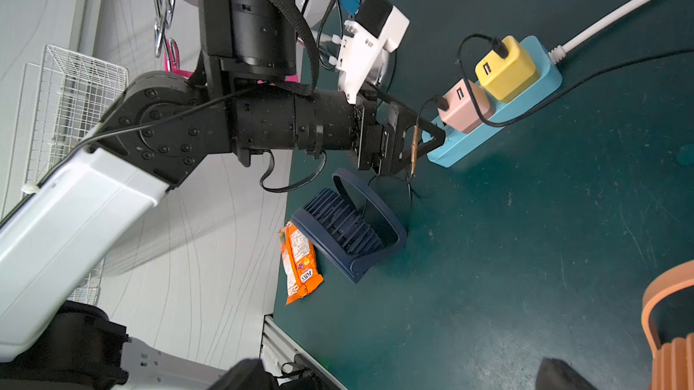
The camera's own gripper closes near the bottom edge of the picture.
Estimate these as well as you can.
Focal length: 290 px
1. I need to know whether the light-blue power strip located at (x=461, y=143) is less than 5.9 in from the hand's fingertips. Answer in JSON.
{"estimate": false}
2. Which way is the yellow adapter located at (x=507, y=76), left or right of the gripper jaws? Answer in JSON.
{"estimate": "right"}
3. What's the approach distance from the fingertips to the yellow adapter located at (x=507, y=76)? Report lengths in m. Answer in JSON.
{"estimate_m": 0.228}
